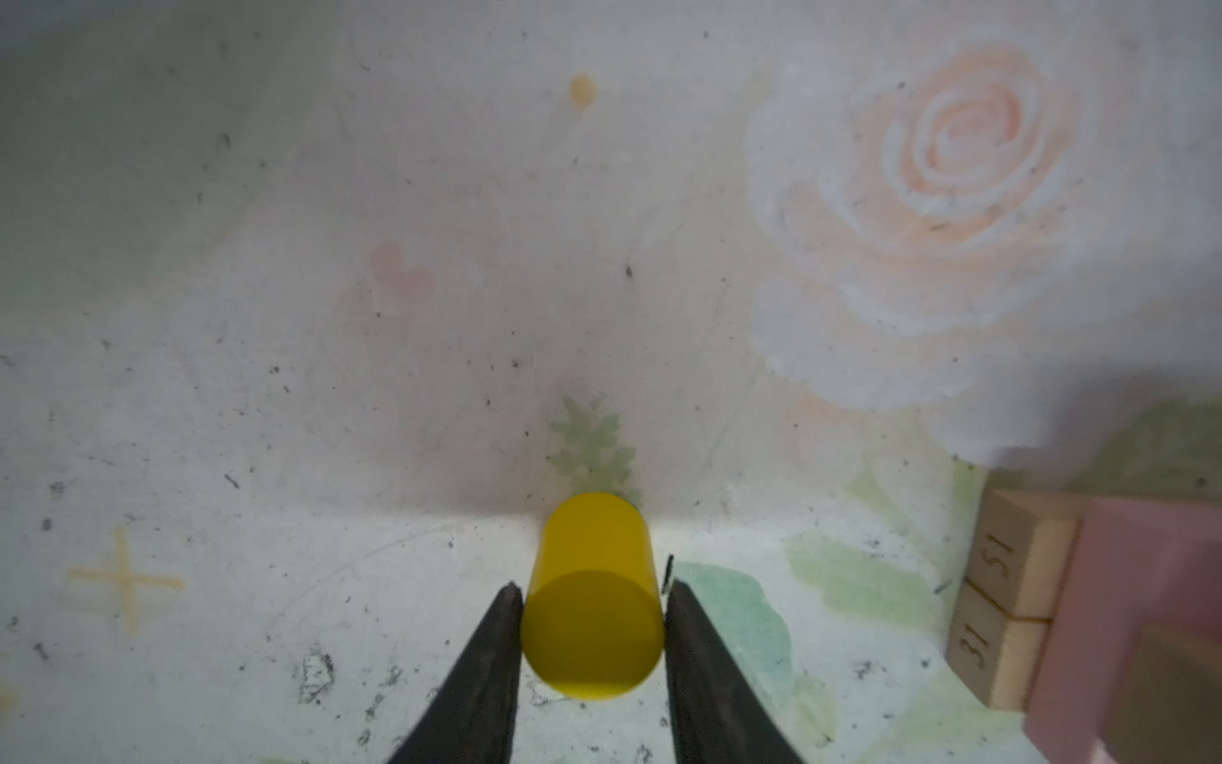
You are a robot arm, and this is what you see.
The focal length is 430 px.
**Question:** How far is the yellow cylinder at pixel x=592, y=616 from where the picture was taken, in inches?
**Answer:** 3.3 inches

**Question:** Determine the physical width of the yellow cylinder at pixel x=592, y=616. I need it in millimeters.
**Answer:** 27 millimeters

